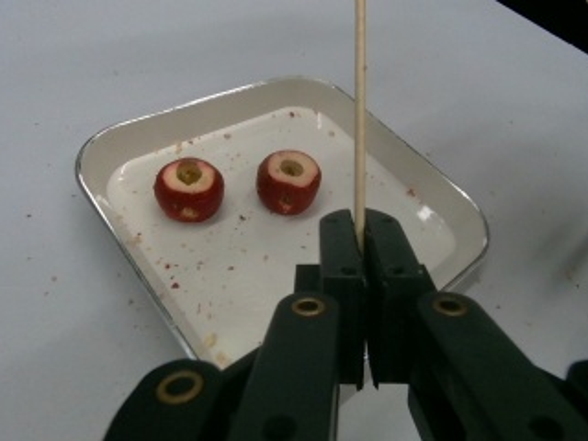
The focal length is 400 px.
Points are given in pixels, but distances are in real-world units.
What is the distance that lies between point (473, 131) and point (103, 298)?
24.5 cm

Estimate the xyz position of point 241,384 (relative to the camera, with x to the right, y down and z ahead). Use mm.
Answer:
(-8, 27, 65)

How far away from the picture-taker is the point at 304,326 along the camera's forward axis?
0.07m

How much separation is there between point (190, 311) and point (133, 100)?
0.14 meters

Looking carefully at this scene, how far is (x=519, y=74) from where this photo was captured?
1.101 ft

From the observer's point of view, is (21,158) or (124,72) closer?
(21,158)

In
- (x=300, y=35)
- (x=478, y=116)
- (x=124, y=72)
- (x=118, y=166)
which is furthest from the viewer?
(x=300, y=35)

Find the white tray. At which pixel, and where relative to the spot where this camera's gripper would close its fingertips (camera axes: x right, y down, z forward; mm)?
(98, 151), offset (-103, -38, 69)

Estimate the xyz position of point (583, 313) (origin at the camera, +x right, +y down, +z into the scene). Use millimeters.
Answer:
(142, 46, 187)

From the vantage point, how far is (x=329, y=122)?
242 millimetres

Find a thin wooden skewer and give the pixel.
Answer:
(361, 111)

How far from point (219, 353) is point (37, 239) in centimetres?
9.0

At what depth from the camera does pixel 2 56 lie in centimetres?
23.5

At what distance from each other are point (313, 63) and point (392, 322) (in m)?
0.25

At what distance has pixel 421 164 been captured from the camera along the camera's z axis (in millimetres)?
210

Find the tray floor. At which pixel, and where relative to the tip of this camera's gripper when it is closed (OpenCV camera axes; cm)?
(228, 267), offset (-4.3, 1.2, 5.6)

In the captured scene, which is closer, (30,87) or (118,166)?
(118,166)

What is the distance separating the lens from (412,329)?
0.07 metres

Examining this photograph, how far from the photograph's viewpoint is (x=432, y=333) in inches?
2.45

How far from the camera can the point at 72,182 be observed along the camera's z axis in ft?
0.62
